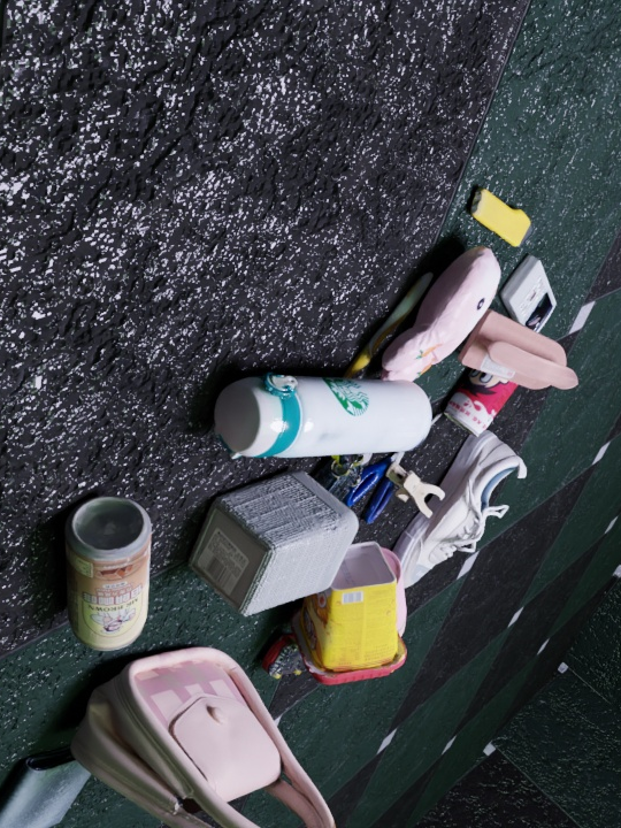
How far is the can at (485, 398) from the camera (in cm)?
121.3
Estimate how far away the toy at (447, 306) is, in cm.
98.7
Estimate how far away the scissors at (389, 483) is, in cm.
117.1
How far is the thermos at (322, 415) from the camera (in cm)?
86.9
